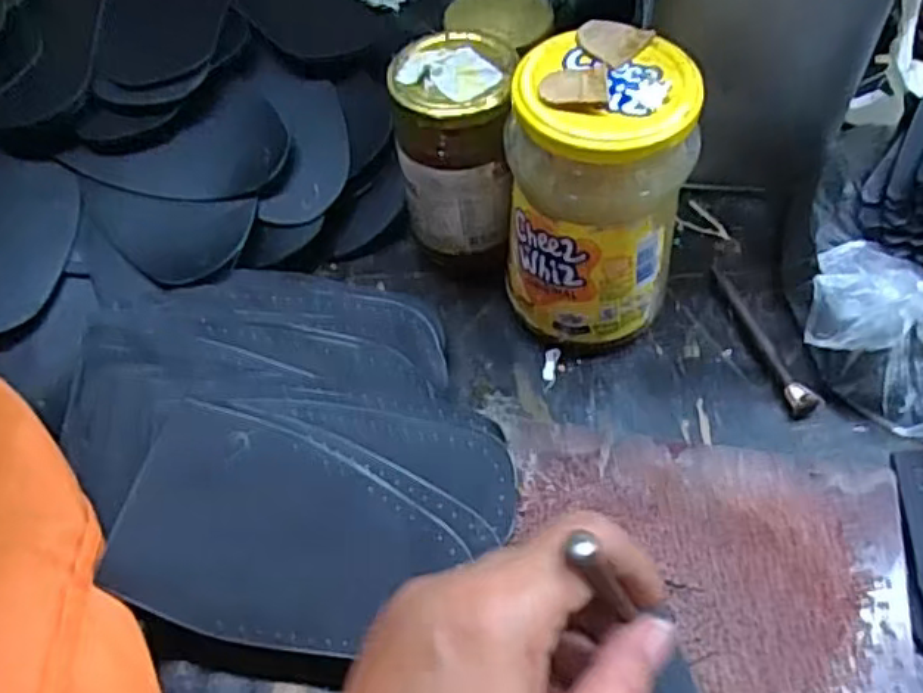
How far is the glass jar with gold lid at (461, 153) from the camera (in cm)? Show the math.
Endpoints: (462, 32), (448, 273)
Physical size ~ 11.7 cm
Size in pixels = sqrt((462 - 448)**2 + (273 - 32)**2) = 241 px
Focal length ~ 820 px
Distance = focal length * physical size / size in pixels = 820 * 11.7 / 241 = 39.8 cm
